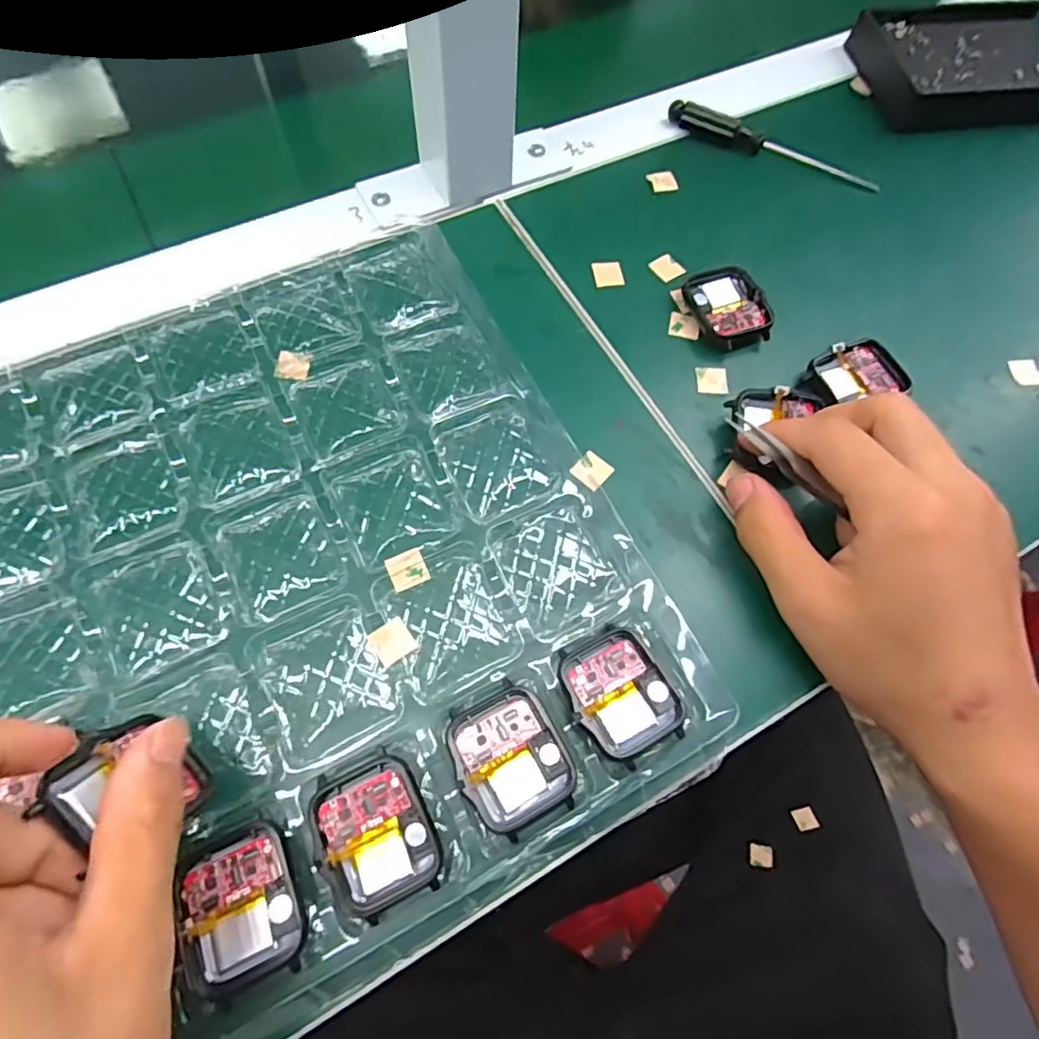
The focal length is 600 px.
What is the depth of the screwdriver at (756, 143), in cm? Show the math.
Edge pixels: (668, 110), (879, 188)
True span across the line of sight ≈ 13.5 cm
Apparent span = √((879 - 668)² + (188 - 110)²) = 225 px
Distance from the camera = focal length · true span / apparent span = 600 · 13.5 / 225 = 36.0 cm
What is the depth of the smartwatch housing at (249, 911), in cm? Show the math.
Edge pixels: (231, 832), (231, 995)
True span across the line of sight ≈ 5.3 cm
Apparent span = 995 - 832 = 163 px
Distance from the camera = focal length · true span / apparent span = 600 · 5.3 / 163 = 19.5 cm
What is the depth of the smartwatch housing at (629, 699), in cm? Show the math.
Edge pixels: (584, 643), (653, 747)
True span across the line of sight ≈ 4.8 cm
Apparent span = √((653 - 584)² + (747 - 643)²) = 125 px
Distance from the camera = focal length · true span / apparent span = 600 · 4.8 / 125 = 23.0 cm
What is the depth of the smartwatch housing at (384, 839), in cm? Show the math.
Edge pixels: (339, 777), (408, 896)
True span across the line of sight ≈ 4.7 cm
Apparent span = √((408 - 339)² + (896 - 777)²) = 138 px
Distance from the camera = focal length · true span / apparent span = 600 · 4.7 / 138 = 20.4 cm
